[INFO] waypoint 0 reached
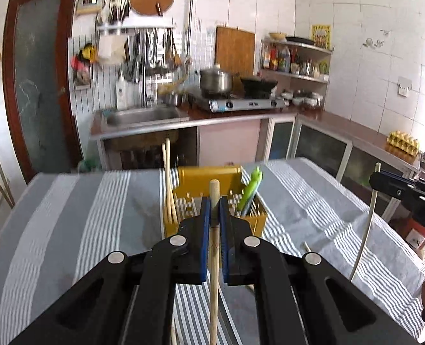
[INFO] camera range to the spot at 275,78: 2.0m
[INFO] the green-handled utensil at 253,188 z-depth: 0.3m
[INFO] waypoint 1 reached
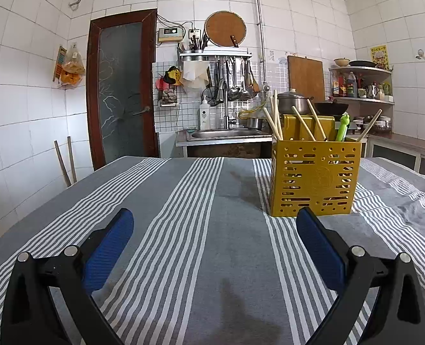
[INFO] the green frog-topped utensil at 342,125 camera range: 0.3m
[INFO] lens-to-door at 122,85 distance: 1.4m
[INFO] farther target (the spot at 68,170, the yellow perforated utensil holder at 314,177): the spot at 68,170
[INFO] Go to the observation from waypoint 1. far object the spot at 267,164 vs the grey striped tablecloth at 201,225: the spot at 267,164
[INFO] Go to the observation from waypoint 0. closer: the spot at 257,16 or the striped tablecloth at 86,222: the striped tablecloth at 86,222
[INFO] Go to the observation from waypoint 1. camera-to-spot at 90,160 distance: 1.6m
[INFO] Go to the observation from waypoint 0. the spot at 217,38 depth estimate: 1.4m
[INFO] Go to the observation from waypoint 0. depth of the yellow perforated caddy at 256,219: 0.3m
